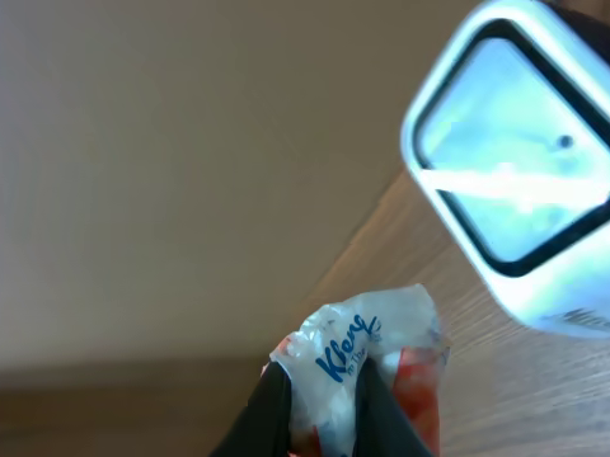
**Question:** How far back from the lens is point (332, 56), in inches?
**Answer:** 10.7 inches

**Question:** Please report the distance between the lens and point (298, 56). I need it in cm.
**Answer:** 27.0 centimeters

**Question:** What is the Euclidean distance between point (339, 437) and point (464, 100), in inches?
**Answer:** 5.8 inches

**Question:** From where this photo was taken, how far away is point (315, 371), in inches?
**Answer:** 3.3 inches

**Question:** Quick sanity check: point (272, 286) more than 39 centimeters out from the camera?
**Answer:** Yes

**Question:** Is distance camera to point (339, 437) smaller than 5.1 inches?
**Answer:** Yes

